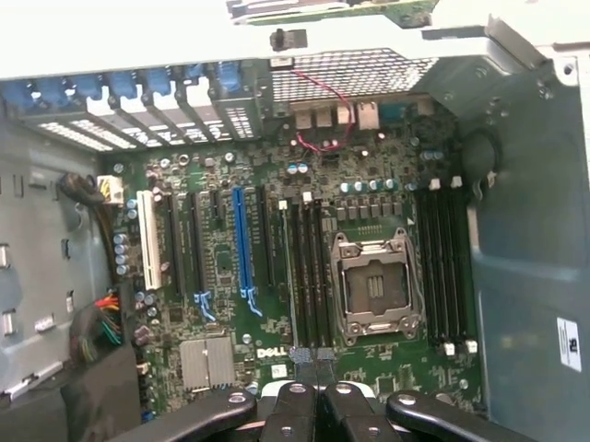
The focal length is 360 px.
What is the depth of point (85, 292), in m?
0.288
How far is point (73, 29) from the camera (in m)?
0.181
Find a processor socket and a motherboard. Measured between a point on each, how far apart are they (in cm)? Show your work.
Processor socket: pixel (375, 303), depth: about 33.3 cm
Motherboard: pixel (261, 249), depth: about 33.3 cm
Offset in the image plane: about 11.6 cm
Depth offset = 33.3 - 33.3 = 0.0 cm
Total distance = sqrt(offset in the image plane^2 + depth offset^2) = sqrt(11.6^2 + 0.0^2) = 11.6 cm
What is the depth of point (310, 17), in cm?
27.7
